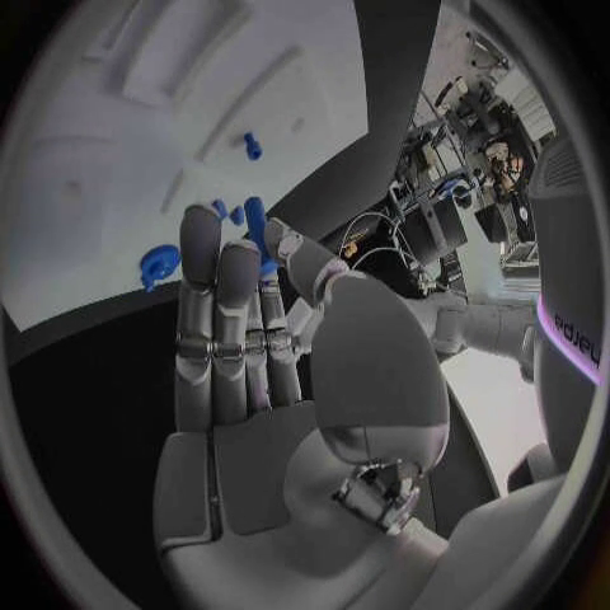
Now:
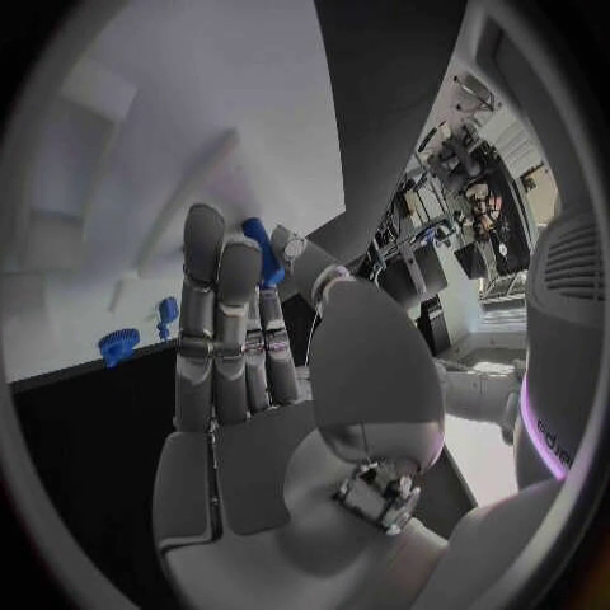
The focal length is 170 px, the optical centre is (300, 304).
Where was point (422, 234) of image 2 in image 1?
[441, 187]
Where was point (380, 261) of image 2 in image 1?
[399, 214]
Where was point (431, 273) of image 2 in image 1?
[451, 228]
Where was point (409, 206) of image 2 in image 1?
[427, 160]
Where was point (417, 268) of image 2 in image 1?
[436, 222]
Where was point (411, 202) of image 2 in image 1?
[429, 156]
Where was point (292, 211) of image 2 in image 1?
[326, 125]
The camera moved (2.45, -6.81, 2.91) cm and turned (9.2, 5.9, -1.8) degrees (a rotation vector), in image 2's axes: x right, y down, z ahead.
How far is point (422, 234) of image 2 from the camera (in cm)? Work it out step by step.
Match in image 1: (441, 187)
Lens distortion: too large to triangulate
Depth by eye ≈ 102.4 cm
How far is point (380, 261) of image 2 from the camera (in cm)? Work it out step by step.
Match in image 1: (399, 214)
Lens distortion: too large to triangulate
Depth by eye ≈ 107.7 cm
